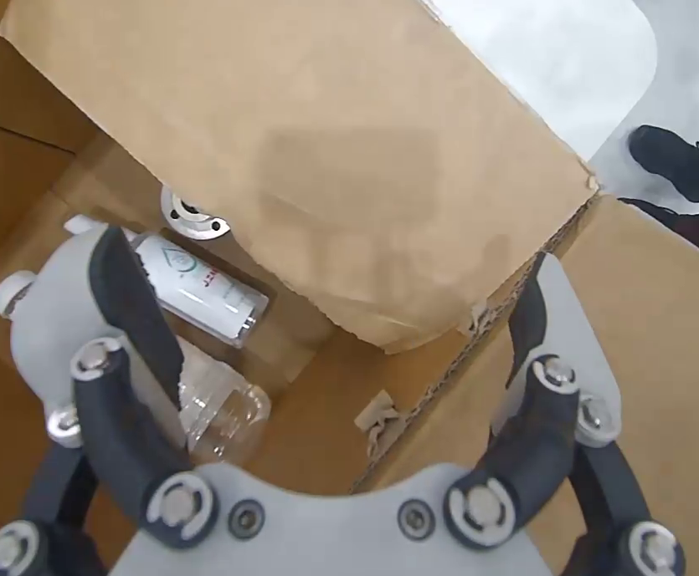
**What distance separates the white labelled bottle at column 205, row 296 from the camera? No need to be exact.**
26 centimeters

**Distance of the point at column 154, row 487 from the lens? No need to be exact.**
6 centimeters

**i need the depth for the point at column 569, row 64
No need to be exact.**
31 centimeters

